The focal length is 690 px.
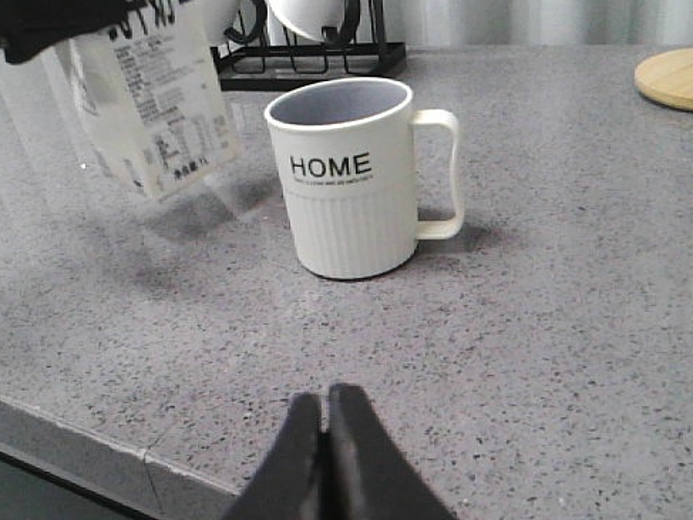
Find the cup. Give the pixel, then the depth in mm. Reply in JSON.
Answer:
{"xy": [349, 175], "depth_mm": 348}

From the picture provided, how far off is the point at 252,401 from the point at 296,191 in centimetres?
11.2

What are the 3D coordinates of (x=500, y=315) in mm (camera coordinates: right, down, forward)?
(76, 27, 348)

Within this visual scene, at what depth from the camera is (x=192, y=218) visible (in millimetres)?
503

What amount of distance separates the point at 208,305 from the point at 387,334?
0.111 m

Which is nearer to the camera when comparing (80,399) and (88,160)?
(80,399)

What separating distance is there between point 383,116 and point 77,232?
0.287 m

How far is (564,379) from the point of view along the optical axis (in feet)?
0.988

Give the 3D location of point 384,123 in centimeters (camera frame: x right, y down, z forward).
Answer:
(1.9, -6.6, 33.6)

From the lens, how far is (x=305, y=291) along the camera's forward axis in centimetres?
39.5

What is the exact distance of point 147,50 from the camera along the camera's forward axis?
0.405 m

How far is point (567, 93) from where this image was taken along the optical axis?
599 mm

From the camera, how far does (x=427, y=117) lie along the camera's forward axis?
0.361 m

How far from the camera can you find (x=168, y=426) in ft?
1.022

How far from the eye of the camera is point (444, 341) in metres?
0.336

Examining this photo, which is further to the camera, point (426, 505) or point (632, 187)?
point (632, 187)

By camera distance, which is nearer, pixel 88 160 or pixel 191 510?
pixel 191 510

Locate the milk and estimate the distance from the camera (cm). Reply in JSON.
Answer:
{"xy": [148, 99], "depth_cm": 41.6}

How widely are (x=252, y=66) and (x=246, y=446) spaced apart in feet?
2.096
